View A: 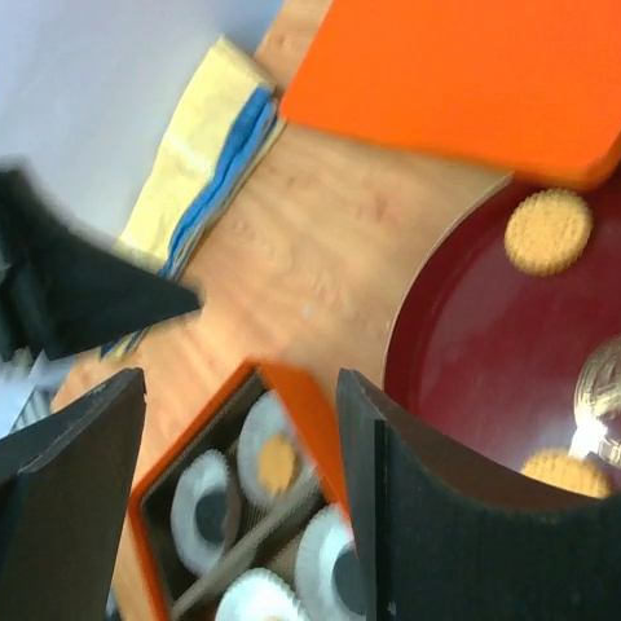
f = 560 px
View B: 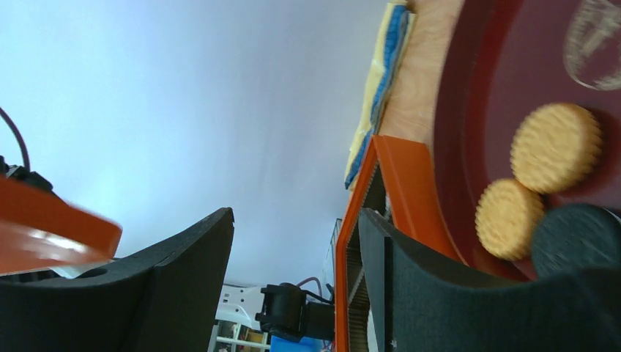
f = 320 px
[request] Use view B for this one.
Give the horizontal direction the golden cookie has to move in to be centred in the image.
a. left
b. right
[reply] a.
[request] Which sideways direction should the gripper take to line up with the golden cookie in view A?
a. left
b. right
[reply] b.
